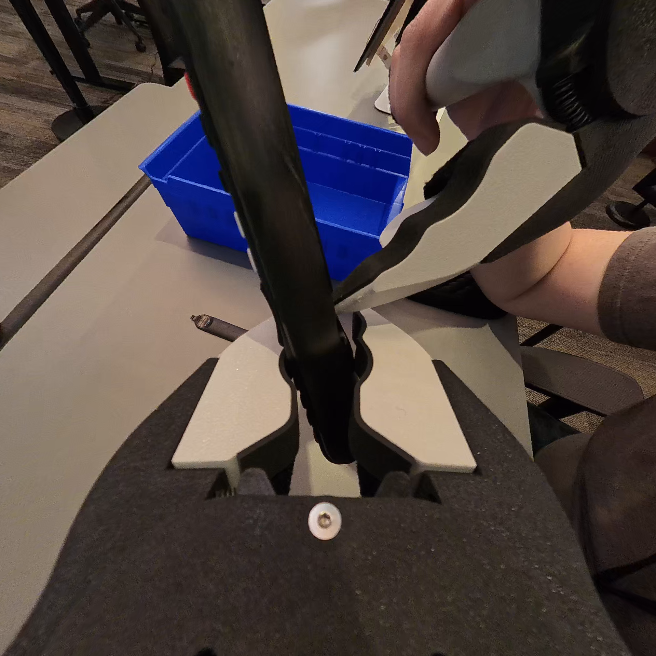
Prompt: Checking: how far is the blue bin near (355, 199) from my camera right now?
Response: 46.2 cm

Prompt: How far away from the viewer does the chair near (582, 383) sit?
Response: 46.7 cm

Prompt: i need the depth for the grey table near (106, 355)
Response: 30.0 cm

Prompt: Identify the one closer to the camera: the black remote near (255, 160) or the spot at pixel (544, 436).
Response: the black remote near (255, 160)

